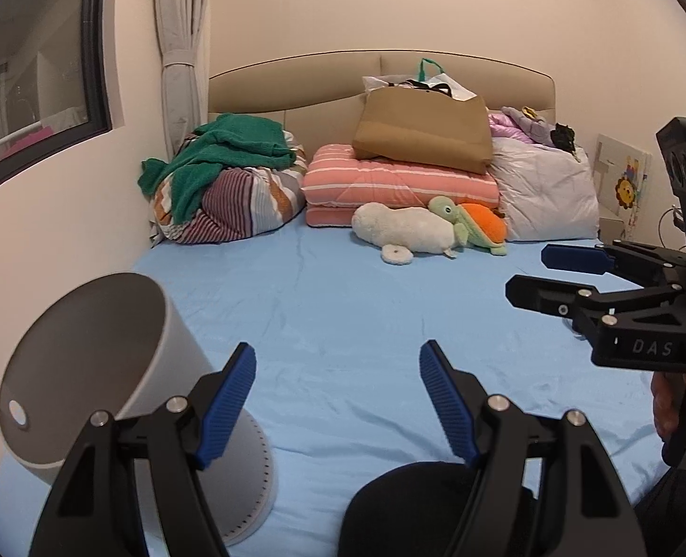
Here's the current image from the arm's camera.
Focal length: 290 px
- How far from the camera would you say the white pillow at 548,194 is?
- 27.7 inches.
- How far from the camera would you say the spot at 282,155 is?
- 36.7 inches.
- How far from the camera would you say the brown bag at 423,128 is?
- 30.1 inches.
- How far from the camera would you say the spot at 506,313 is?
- 21.5 inches.
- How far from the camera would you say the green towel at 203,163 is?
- 31.5 inches.
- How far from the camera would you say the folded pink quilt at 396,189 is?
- 31.0 inches.
